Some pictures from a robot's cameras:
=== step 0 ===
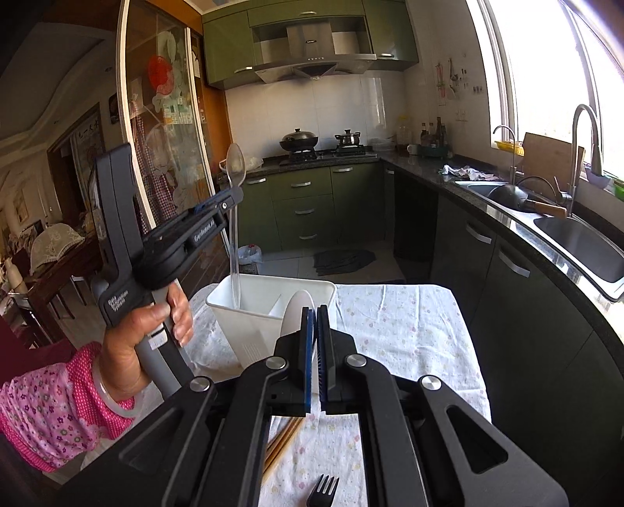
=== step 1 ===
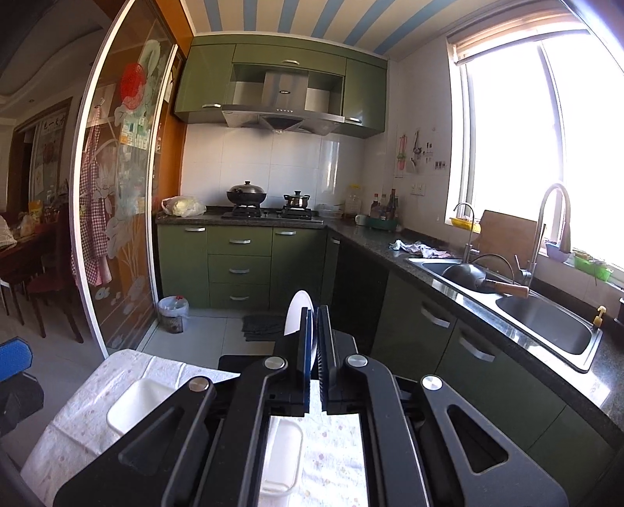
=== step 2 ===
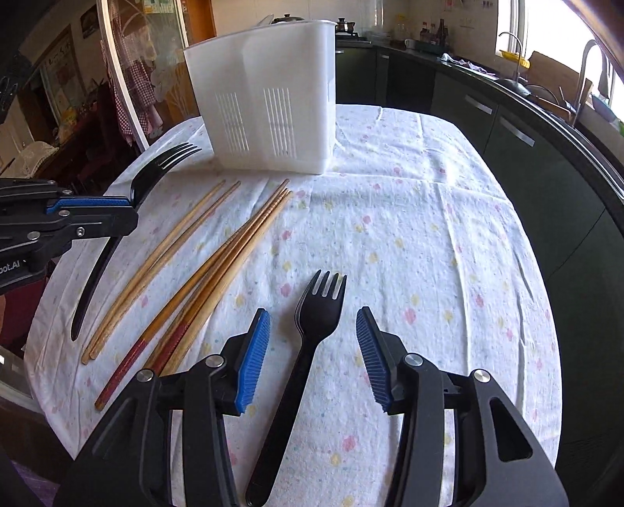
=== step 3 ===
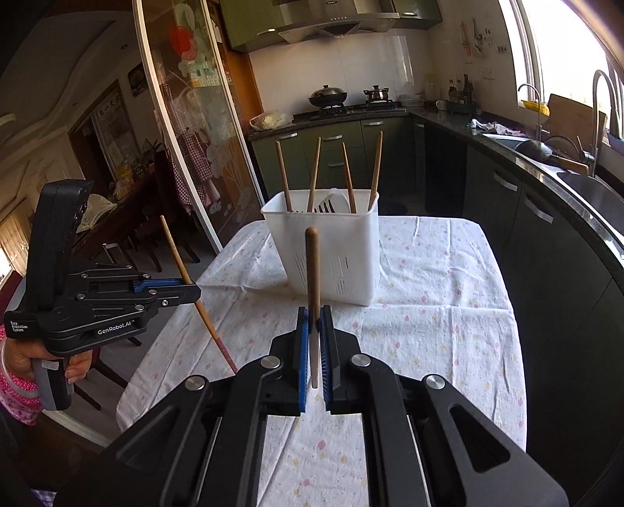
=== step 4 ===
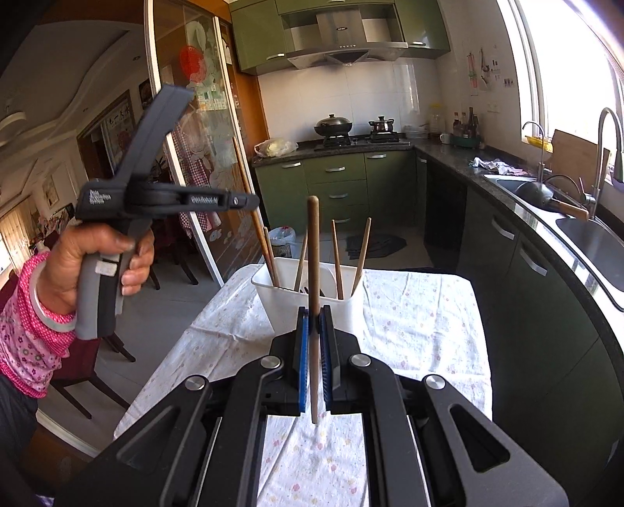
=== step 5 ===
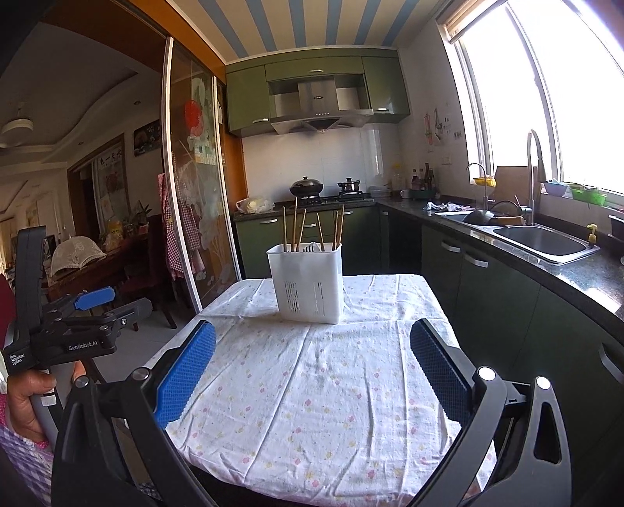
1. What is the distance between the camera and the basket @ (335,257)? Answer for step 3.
30.0 centimeters
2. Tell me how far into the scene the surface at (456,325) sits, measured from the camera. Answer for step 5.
83.2 centimeters
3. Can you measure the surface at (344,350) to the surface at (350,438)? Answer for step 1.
28.3 centimeters
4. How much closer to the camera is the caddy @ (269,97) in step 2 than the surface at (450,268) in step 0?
68.3 centimeters
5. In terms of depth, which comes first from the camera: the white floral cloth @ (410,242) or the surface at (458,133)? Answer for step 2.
the white floral cloth @ (410,242)
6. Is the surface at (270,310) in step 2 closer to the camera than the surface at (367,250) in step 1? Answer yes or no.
yes
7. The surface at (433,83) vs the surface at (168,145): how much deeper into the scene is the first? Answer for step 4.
70.7 centimeters
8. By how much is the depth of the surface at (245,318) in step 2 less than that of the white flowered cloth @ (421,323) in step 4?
23.5 centimeters
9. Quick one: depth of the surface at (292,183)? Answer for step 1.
215.0 centimeters
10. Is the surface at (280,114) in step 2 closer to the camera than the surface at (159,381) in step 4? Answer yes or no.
yes
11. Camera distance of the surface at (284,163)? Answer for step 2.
24.0 centimeters
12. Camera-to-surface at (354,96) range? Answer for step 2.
149.8 centimeters
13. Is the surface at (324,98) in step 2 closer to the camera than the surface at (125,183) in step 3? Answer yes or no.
yes
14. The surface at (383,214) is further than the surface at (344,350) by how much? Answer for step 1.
163.9 centimeters
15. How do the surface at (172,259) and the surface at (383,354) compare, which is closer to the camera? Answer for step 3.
the surface at (383,354)
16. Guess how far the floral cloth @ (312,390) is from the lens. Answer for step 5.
31.7 centimeters
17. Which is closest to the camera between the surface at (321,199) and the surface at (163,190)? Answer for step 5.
the surface at (163,190)
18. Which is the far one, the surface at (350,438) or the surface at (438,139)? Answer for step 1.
the surface at (438,139)
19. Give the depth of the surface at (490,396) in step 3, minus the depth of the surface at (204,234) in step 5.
-133.8 centimeters
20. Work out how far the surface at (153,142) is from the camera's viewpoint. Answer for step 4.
13.0 centimeters
